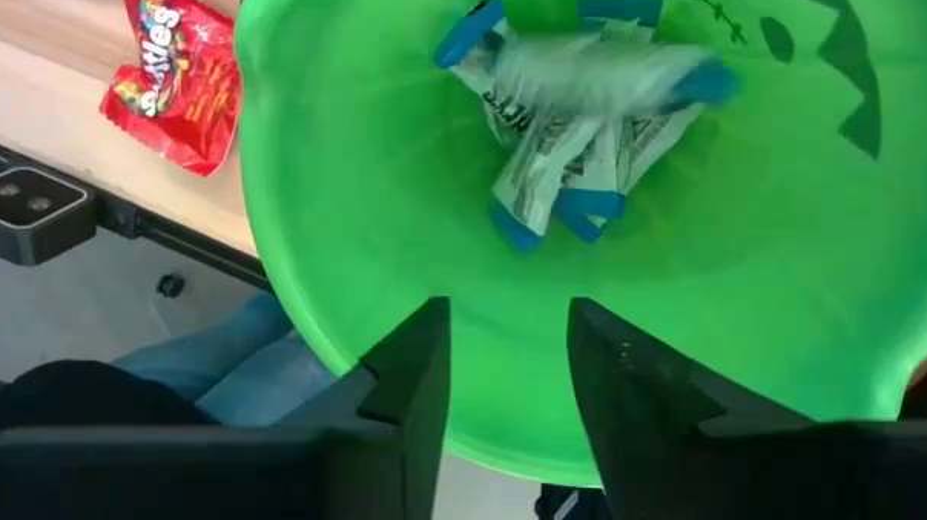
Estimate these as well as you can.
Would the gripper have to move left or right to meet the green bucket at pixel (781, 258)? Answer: right
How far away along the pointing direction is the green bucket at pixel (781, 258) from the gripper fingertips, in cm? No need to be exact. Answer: 5
